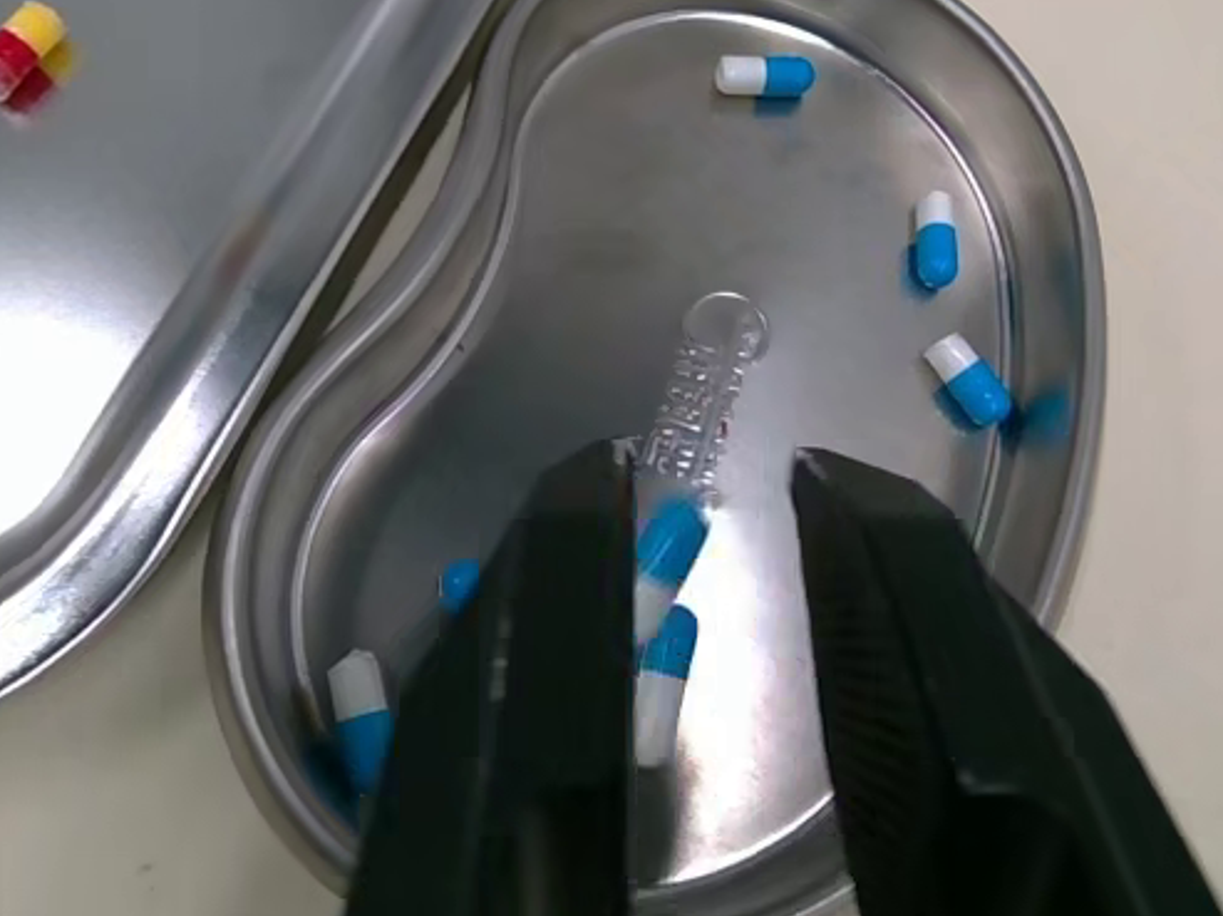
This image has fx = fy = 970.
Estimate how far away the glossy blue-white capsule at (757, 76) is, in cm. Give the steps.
Real span ≈ 2.0 cm
Edge pixels: (715, 76), (814, 76)
Apparent span = 814 − 715 = 99 px
Depth = focal length × real span / apparent span = 970 × 2.0 / 99 = 19.6 cm
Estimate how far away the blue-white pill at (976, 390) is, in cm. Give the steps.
Real span ≈ 1.8 cm
Edge pixels: (939, 340), (1000, 421)
Apparent span = √((1000 − 939)² + (421 − 340)²) = 101 px
Depth = focal length × real span / apparent span = 970 × 1.8 / 101 = 17.3 cm
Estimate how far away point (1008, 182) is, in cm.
18.2
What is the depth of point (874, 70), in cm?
19.1
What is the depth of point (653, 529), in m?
0.160
